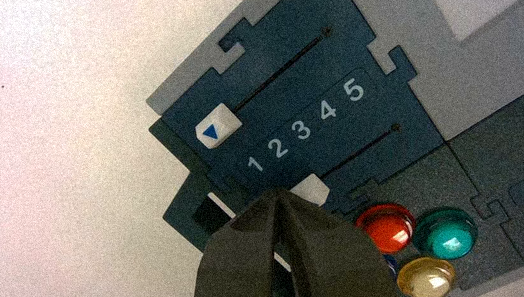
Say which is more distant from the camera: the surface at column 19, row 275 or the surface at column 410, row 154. I think the surface at column 19, row 275.
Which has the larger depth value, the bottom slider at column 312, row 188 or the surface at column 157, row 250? My answer is the surface at column 157, row 250.
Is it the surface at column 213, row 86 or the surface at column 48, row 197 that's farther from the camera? That would be the surface at column 48, row 197.
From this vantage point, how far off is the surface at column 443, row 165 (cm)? Estimated at 13.7 centimeters.
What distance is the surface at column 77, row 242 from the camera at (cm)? About 29.1 centimeters.
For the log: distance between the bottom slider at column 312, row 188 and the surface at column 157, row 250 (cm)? That's roughly 22.3 centimeters.
